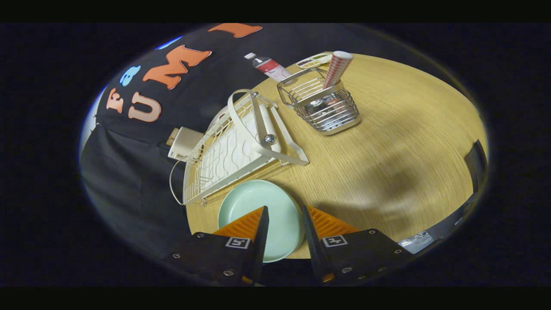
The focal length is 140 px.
| camera distance difference pixel column 379, row 103 vs the wooden table at column 396, row 142 | 0.8 inches |
| deeper object, pixel column 166, row 175 vs the red label at column 270, row 66 | pixel column 166, row 175 |
| pixel column 175, row 87 rearward offset from pixel column 306, row 189 | 9.7 inches |
| pixel column 282, row 77 / the wooden table at column 396, row 142 distance | 14.2 inches |
| the white dish rack at column 232, row 146 camera distance | 15.4 inches |
| lens-to-pixel column 376, row 153 distance | 5.9 inches |
| viewer distance to pixel column 345, row 82 | 8.2 inches |
| camera depth of pixel column 282, row 77 | 13.6 inches |
